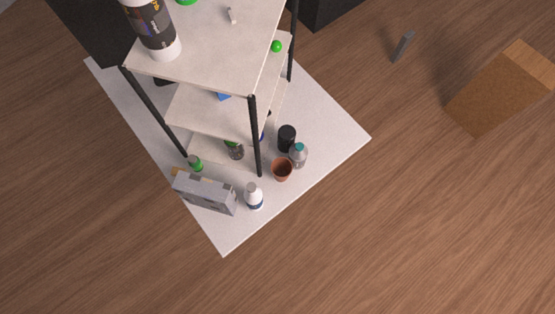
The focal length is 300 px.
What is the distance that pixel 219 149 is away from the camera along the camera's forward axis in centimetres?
116.6

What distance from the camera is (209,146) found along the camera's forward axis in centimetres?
117.0

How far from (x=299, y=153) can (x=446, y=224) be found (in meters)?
1.257

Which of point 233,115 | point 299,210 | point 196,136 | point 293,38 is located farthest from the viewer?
point 299,210

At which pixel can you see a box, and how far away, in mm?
[205,193], 893 mm

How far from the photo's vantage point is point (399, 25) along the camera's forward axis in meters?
2.333

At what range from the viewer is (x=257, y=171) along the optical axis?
107.5 cm

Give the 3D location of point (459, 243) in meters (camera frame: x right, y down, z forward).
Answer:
(1.049, 0.501, 1.753)

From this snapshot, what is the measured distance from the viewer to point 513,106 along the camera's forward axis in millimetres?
1655

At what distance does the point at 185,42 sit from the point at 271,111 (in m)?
0.576

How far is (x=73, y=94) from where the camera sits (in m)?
2.054

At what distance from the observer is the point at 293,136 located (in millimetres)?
1070

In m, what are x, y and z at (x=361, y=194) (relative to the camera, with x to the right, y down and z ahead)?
(0.511, 0.228, 1.846)

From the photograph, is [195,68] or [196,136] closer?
[195,68]

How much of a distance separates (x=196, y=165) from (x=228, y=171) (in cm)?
12.3

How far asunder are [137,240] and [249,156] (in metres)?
1.008

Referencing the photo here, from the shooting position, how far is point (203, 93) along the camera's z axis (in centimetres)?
94.9

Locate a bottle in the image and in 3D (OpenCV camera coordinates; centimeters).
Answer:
[253,197], at (-7.3, 12.4, 93.9)

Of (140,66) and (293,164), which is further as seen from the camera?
(293,164)

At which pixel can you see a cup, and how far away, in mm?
[281, 168], 1148 mm
